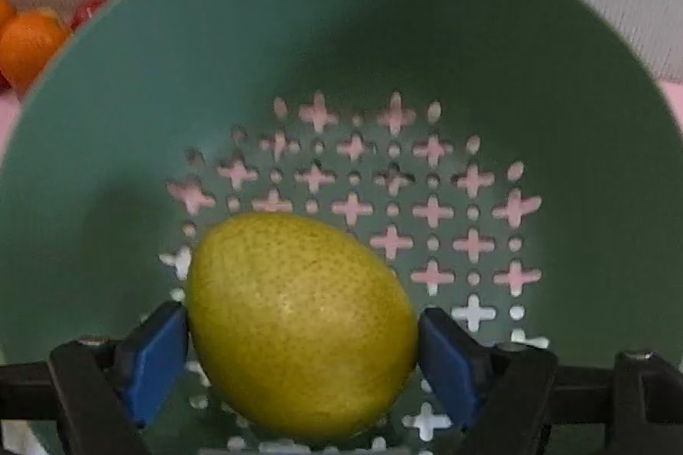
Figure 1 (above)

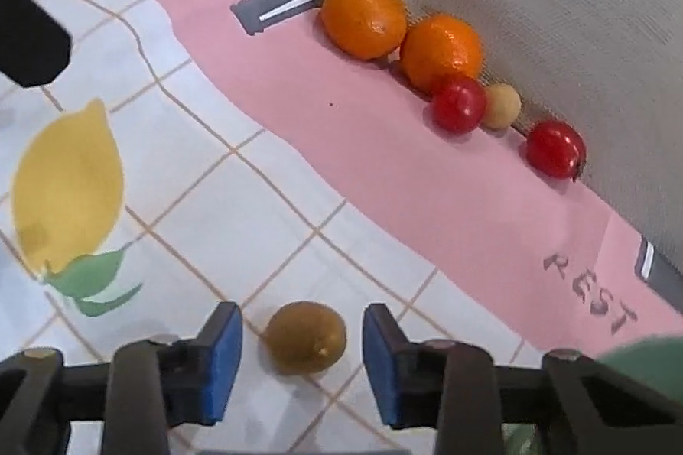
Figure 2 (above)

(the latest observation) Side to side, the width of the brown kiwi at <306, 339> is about 3.0 centimeters.
